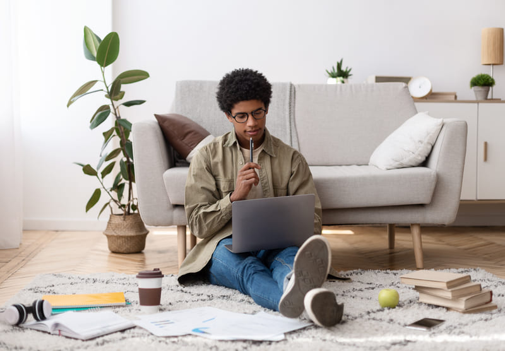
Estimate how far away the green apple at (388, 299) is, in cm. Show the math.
Endpoints: (378, 298), (399, 298)
Physical size ≈ 7.4 cm
Size in pixels = 399 - 378 = 21 px
Focal length ≈ 530 px
Depth = focal length · physical size / size in pixels = 530 · 7.4 / 21 = 186.8 cm
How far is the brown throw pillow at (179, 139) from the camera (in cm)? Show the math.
Endpoints: (154, 114), (192, 151)
Physical size ≈ 26.1 cm
Size in pixels = √((192 - 154)² + (151 - 114)²) = 53 px
Depth = focal length · physical size / size in pixels = 530 · 26.1 / 53 = 261.0 cm
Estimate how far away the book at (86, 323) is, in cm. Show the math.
Endpoints: (23, 326), (133, 322)
Physical size ≈ 32.4 cm
Size in pixels = √((133 - 23)² + (326 - 322)²) = 110 px
Depth = focal length · physical size / size in pixels = 530 · 32.4 / 110 = 156.1 cm
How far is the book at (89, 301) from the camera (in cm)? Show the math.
Endpoints: (42, 298), (124, 296)
Physical size ≈ 28.0 cm
Size in pixels = √((124 - 42)² + (298 - 296)²) = 82 px
Depth = focal length · physical size / size in pixels = 530 · 28.0 / 82 = 181.0 cm
